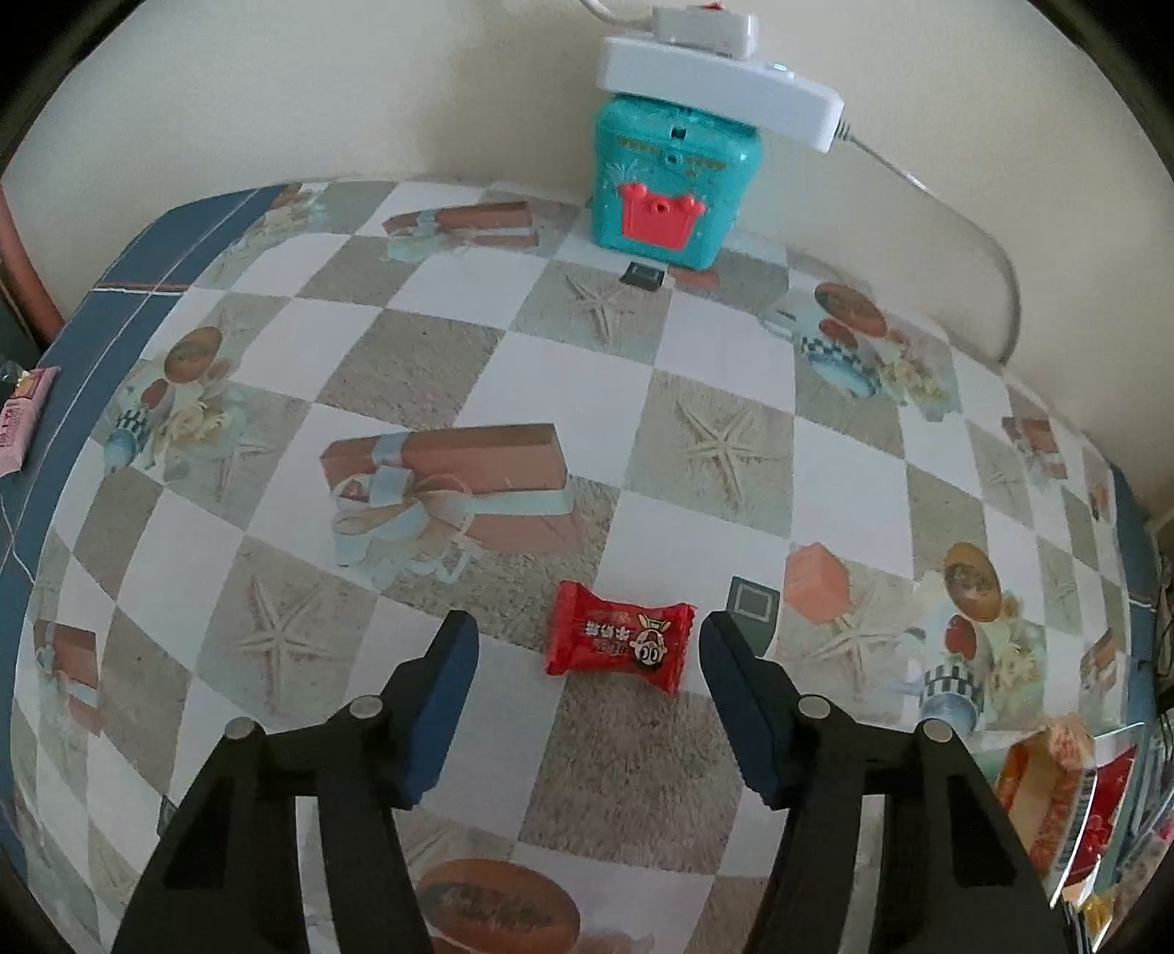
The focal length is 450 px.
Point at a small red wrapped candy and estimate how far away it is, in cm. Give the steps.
Position in the image: (621, 637)
Endpoints: (549, 626), (685, 652)
Size in the image = √((685 - 549)² + (652 - 626)²) = 138 px
Physical size ≈ 4.1 cm
Depth = focal length · physical size / size in the image = 450 · 4.1 / 138 = 13.4 cm
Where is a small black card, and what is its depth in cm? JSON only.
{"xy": [644, 277], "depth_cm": 21.0}
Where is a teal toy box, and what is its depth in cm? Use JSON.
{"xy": [672, 197], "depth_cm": 17.6}
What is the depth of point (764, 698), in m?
0.078
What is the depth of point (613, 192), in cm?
18.4
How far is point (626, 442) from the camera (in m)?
0.166
